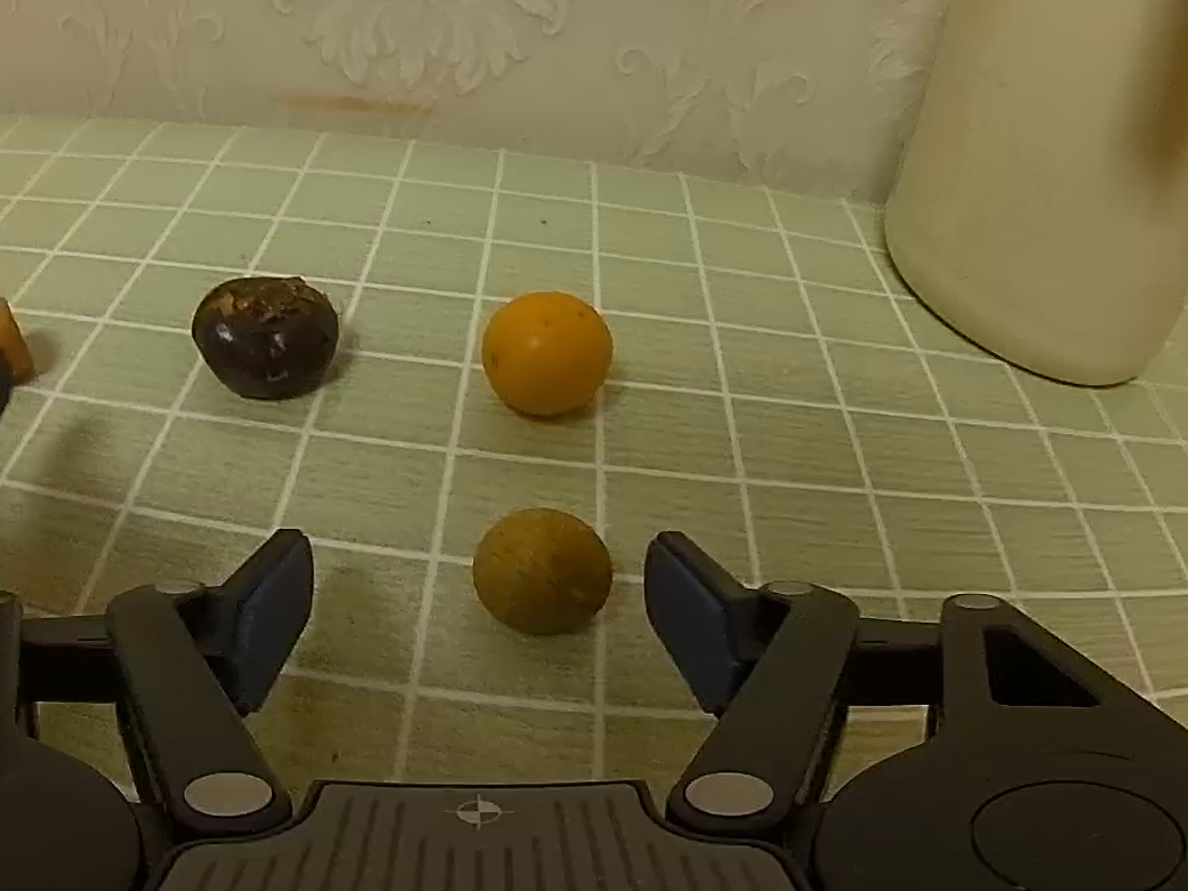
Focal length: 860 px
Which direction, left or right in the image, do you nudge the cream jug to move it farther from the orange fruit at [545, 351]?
Right
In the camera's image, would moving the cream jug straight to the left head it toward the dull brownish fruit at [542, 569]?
Yes
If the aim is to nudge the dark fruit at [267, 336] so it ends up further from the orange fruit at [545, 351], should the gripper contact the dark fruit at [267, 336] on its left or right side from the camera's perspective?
Right
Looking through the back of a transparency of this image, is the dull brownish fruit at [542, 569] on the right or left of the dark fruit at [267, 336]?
Left
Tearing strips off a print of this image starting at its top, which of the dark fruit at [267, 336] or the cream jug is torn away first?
The cream jug
